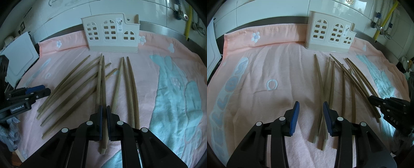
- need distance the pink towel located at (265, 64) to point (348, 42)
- 315 mm.
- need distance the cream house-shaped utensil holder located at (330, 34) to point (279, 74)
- 210 mm.
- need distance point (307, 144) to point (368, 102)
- 169 mm.
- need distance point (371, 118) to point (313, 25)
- 309 mm.
